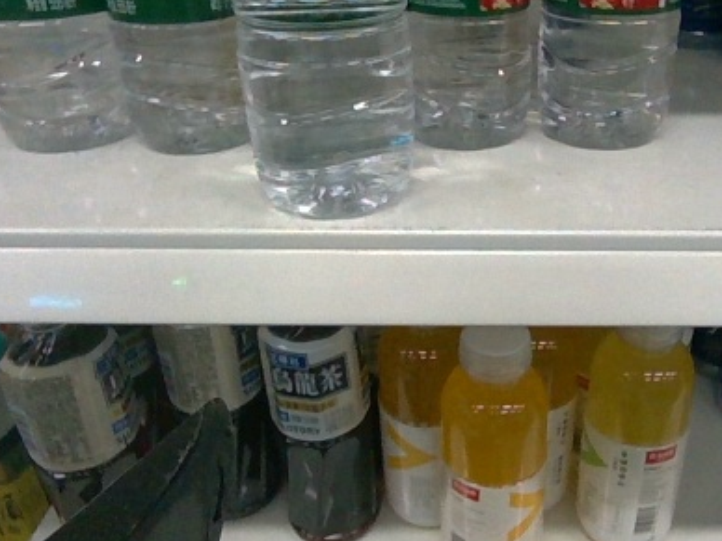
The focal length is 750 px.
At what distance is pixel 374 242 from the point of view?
28.2cm

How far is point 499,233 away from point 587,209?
1.62 inches

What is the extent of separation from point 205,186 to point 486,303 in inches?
5.20

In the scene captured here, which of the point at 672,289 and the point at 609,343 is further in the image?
the point at 609,343

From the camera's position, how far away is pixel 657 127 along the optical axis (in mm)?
343

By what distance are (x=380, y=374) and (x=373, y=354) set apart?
18 mm

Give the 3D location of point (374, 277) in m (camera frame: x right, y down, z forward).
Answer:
(0.006, 0.003, 0.279)

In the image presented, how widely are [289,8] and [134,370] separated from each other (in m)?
0.303

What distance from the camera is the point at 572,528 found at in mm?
509

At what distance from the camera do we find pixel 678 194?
0.294m

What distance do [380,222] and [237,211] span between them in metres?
0.059

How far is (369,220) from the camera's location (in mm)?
290

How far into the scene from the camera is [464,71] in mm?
328

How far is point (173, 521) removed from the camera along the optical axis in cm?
8.7

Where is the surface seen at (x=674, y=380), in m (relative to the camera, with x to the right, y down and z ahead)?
(0.184, 0.065, 0.419)

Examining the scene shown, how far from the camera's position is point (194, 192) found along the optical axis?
324 mm

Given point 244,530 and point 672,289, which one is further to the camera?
point 244,530

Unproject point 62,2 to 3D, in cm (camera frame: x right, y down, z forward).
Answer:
(-12.8, -11.6, 34.0)

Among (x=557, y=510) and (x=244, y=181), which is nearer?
(x=244, y=181)

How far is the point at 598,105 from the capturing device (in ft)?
1.082

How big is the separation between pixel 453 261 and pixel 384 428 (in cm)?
24.5
